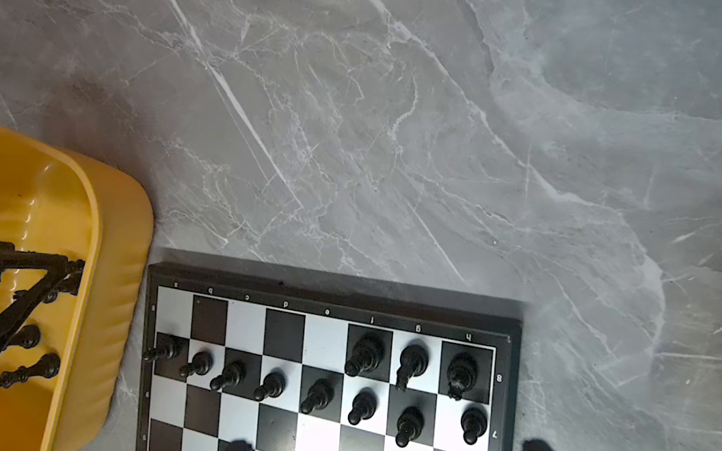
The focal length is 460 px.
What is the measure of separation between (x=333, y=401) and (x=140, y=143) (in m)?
0.252

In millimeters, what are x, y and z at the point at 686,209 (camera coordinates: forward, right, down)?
(253, 186, -9)

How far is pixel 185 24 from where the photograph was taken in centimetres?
37.5

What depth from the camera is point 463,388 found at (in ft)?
0.861

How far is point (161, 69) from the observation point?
0.385 m

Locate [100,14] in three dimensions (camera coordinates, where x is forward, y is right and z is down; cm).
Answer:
(40.7, -22.6, -17.4)

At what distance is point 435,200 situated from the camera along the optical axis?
305 millimetres

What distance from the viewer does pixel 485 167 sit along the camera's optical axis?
0.292 m

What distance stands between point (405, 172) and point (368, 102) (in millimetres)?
54

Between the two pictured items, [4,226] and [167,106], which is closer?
[167,106]

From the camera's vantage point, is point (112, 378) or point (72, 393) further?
point (112, 378)

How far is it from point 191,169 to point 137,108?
0.074 meters

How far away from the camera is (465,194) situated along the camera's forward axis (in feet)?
0.976

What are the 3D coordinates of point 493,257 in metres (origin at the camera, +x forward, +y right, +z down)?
(0.292, 0.086, 0.019)

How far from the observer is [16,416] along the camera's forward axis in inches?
16.82

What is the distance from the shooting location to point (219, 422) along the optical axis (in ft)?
1.154

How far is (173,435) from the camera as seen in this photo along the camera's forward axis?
0.368 meters

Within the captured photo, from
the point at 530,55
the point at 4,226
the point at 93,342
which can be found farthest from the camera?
the point at 4,226

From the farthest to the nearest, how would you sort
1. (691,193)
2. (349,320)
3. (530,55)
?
1. (349,320)
2. (530,55)
3. (691,193)

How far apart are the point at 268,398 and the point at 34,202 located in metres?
0.281

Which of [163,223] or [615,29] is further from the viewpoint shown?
[163,223]

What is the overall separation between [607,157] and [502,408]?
0.154m

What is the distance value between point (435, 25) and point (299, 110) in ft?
0.367
